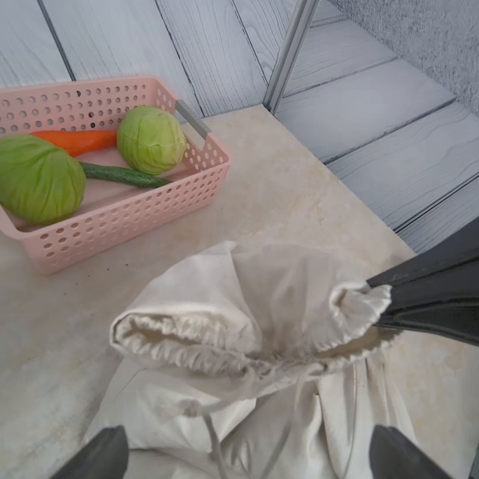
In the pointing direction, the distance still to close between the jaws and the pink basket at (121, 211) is 0.265 metres.
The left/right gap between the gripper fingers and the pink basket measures 0.136 metres to the left.
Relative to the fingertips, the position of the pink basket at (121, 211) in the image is higher.
